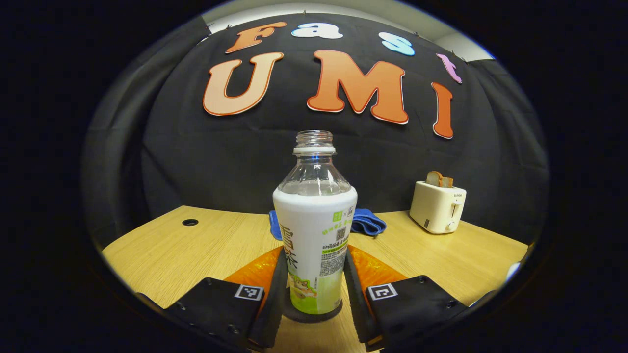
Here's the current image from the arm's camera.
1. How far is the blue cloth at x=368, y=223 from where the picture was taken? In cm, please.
roughly 37.4 centimetres
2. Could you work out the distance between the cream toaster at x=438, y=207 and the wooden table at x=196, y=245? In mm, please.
roughly 651 millimetres
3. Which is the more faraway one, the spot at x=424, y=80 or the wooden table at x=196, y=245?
the spot at x=424, y=80
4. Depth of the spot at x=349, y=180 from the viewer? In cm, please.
roughly 49.8 centimetres
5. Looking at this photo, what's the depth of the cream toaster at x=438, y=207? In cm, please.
roughly 35.4 centimetres
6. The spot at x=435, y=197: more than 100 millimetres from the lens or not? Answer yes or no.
yes
